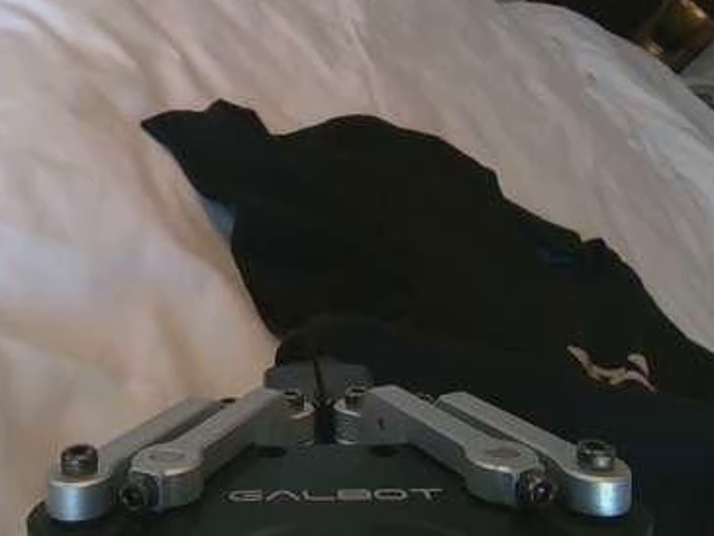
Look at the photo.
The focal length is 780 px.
The point at column 91, row 191 appears at a camera distance of 358mm.
The point at column 12, row 525 appears at a camera distance of 237mm.
The point at column 446, row 28 appears at a camera distance of 1069mm.
The point at column 97, row 93 appears at a camera distance of 413mm.
The point at column 369, row 273 appears at a camera distance of 452mm.
The point at column 234, row 118 appears at a camera distance of 448mm.
Taking depth into account, the point at column 446, row 28 and the point at column 234, row 118 are 695mm apart.
